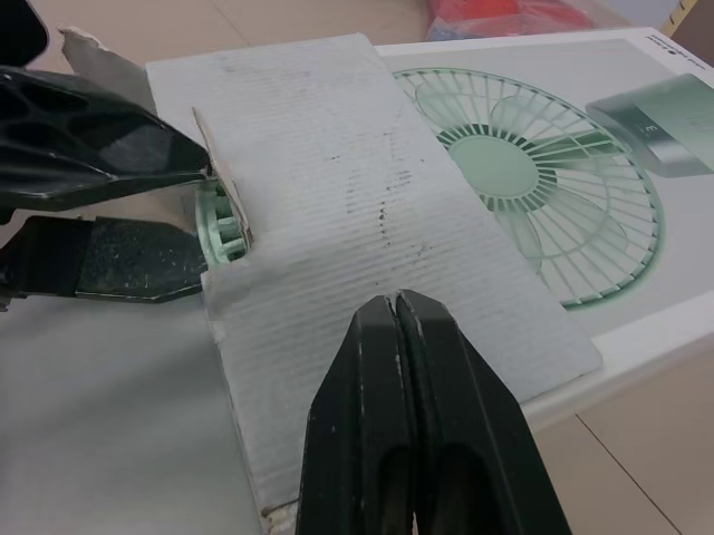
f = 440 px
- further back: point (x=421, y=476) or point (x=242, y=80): Point (x=242, y=80).
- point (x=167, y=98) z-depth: 0.14 m.
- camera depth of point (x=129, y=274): 0.13 m.
